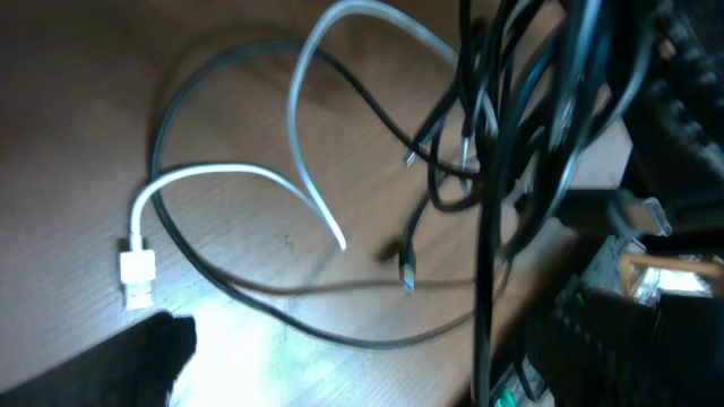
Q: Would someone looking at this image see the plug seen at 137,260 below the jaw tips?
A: no
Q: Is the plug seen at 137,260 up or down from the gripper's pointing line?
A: down
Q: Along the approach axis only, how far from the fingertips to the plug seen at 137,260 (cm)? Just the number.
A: 7.6
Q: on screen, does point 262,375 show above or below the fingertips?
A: below
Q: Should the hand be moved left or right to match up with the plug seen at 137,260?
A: left
